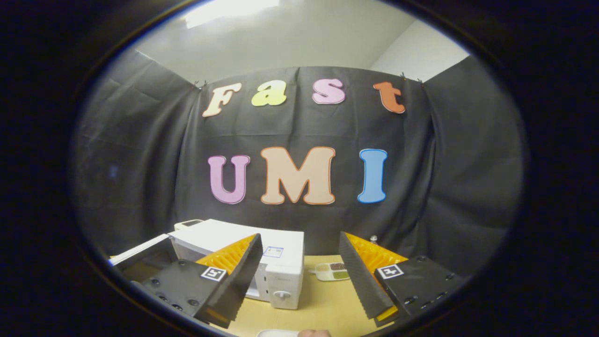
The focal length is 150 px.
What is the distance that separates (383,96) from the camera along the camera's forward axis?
706mm

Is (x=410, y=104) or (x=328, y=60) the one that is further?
(x=328, y=60)

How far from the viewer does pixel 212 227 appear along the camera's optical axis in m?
0.460

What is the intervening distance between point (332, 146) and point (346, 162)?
0.113 metres

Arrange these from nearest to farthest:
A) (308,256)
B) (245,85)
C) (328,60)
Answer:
(308,256) → (245,85) → (328,60)

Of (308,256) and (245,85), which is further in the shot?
(245,85)

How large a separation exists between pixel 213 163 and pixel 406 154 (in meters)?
1.103

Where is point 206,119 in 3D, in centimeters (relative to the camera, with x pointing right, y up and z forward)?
(-62.4, 39.2, 79.4)

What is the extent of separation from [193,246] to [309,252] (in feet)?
1.949

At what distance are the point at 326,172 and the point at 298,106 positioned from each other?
1.409 feet

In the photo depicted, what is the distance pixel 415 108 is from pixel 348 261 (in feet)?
3.484

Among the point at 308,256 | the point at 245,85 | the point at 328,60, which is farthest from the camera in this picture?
the point at 328,60

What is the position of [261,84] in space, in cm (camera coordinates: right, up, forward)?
(-24.5, 63.0, 77.7)

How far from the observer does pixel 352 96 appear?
2.377ft

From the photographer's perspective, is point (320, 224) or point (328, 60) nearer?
point (320, 224)

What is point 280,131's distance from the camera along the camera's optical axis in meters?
0.747

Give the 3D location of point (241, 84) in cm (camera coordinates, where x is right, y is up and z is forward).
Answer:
(-39.5, 66.8, 78.9)

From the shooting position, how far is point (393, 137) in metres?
0.698

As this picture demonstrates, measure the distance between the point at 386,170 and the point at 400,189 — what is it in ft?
0.472

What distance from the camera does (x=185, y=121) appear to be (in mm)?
819

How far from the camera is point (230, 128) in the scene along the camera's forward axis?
0.771 meters

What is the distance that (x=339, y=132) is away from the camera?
72.3 centimetres

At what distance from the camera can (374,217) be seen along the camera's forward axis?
0.689 m
